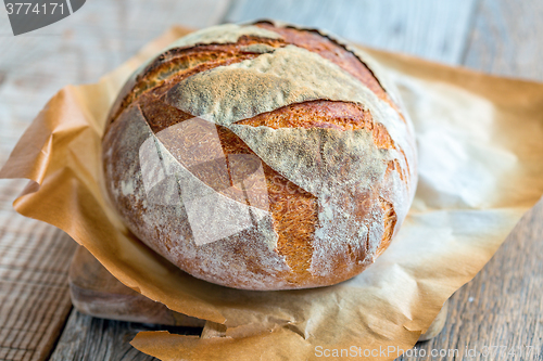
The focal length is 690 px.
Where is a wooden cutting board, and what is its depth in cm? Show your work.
Position in the image: (134, 305)
Edges: (72, 288), (437, 334)
Apparent size = √((437 - 72)² + (334 - 288)²) = 368 px
Actual size ≈ 26.4 cm
Distance from the camera = focal length · actual size / apparent size = 690 · 26.4 / 368 = 49.5 cm
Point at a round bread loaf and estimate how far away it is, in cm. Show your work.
Position in the image: (262, 157)
Edges: (105, 136), (416, 179)
Apparent size = √((416 - 105)² + (179 - 136)²) = 314 px
Actual size ≈ 21.4 cm
Distance from the camera = focal length · actual size / apparent size = 690 · 21.4 / 314 = 47.0 cm
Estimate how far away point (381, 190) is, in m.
0.47
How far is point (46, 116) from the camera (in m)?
0.54
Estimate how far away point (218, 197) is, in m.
0.46
